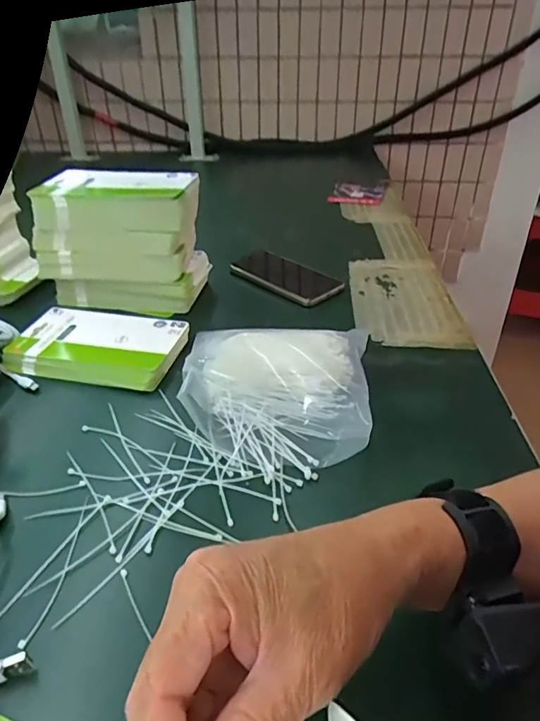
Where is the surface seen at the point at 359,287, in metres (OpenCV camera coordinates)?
(0.118, -0.097, 0.681)

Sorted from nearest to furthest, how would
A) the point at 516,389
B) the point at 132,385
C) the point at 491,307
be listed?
the point at 132,385, the point at 491,307, the point at 516,389

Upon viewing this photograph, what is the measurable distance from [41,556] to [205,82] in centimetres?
113.8

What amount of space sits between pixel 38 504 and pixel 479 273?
1406 mm

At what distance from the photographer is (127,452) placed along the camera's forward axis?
44.3 centimetres

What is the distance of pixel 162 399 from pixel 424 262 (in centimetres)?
43.4

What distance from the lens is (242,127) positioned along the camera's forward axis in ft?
4.204

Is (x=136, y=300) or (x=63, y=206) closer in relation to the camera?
(x=63, y=206)

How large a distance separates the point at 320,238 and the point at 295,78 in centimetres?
49.4

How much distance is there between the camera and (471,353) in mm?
547

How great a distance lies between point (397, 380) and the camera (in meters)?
0.512

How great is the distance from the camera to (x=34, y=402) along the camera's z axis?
19.81 inches

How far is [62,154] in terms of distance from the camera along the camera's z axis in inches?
44.85

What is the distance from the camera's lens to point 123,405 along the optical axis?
494 mm

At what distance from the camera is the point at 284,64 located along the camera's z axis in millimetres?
1091

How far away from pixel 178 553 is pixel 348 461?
0.486ft

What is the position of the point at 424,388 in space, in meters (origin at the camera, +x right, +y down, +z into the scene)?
(0.151, 0.027, 0.504)

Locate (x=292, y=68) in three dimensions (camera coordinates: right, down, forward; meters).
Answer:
(0.047, -0.616, 1.085)

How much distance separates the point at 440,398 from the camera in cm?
48.9

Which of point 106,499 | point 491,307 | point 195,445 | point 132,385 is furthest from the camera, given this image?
point 491,307

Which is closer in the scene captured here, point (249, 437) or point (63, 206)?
point (249, 437)

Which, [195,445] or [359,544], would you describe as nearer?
[359,544]
